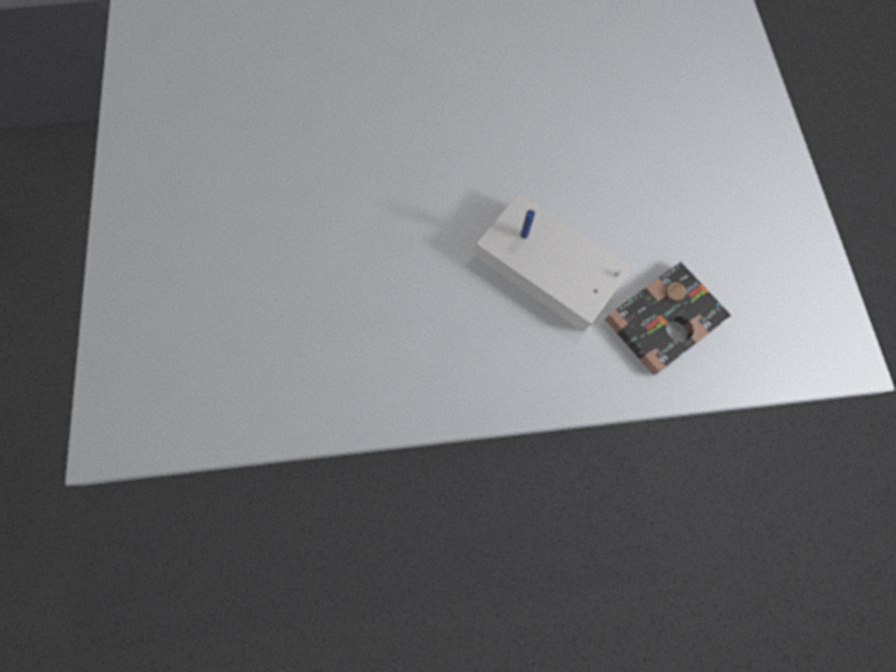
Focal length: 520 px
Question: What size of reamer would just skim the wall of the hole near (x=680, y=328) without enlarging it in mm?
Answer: Around 34 mm

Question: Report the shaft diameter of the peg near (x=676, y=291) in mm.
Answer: Around 23 mm

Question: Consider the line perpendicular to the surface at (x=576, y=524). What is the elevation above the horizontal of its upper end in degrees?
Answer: Around 90 degrees

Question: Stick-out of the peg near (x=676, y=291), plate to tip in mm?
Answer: Around 7 mm

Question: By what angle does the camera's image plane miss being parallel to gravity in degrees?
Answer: Around 73 degrees

